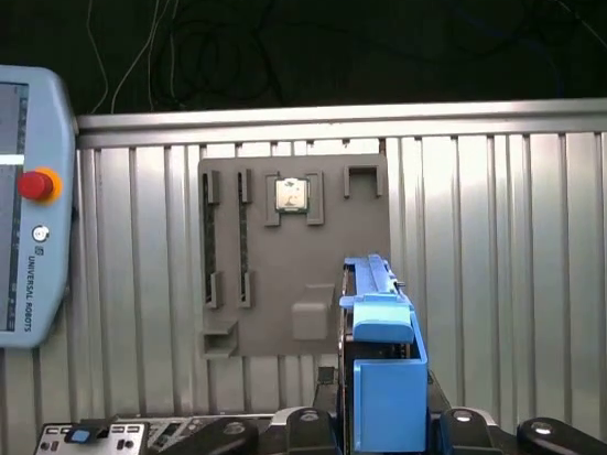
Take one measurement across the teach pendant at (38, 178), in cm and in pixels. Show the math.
Physical span ≈ 29.3 cm
Edges: (38, 67), (38, 345)
Apparent span = 345 - 67 = 278 px
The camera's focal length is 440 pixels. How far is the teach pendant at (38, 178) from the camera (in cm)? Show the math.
Distance = focal length * physical span / apparent span = 440 * 29.3 / 278 = 46.4 cm
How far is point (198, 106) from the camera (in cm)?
132.8
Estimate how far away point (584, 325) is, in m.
0.483
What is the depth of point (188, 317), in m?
0.488
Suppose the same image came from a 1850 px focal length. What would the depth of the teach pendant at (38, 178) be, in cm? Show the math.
Distance = focal length * physical span / apparent span = 1850 * 29.3 / 278 = 195.0 cm
